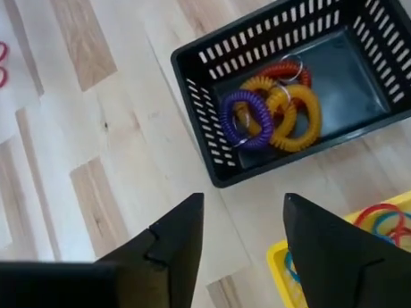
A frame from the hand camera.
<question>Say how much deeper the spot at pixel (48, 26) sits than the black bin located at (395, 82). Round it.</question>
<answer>14 cm</answer>
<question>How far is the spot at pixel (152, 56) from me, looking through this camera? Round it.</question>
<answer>30 cm</answer>
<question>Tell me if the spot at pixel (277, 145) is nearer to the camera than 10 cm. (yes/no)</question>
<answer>no</answer>
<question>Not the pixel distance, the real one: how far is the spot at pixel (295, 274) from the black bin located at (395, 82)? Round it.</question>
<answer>15 cm</answer>
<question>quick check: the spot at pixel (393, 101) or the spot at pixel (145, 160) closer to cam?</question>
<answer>the spot at pixel (393, 101)</answer>
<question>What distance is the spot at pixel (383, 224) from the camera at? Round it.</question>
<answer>20 cm</answer>
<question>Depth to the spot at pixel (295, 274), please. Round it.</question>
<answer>18 cm</answer>
